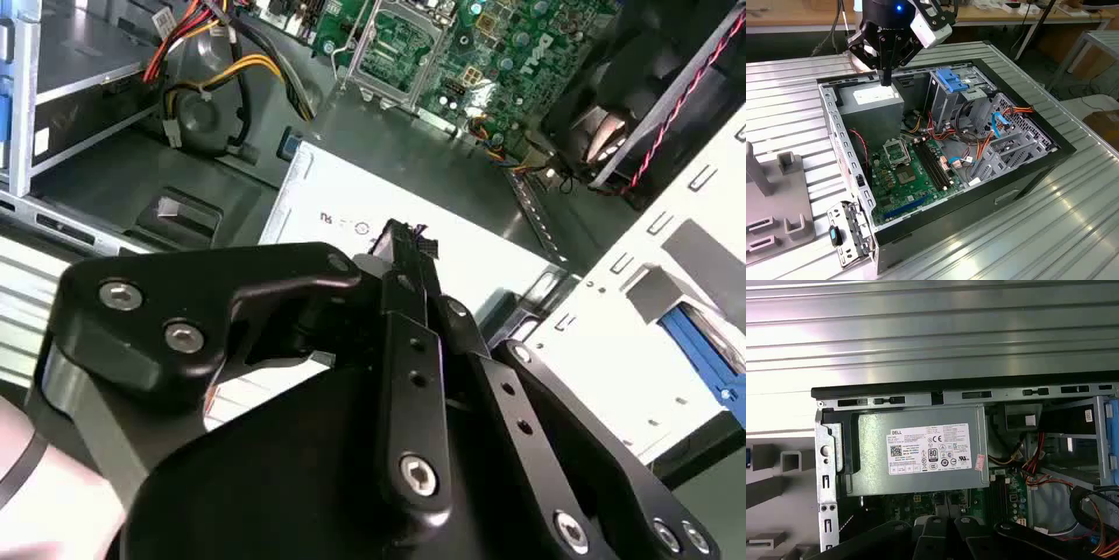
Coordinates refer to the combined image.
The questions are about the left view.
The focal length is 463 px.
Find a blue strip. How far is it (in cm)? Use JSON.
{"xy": [699, 343], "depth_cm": 33.2}
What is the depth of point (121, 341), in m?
0.066
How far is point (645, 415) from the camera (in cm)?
49.5
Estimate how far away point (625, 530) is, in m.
0.079
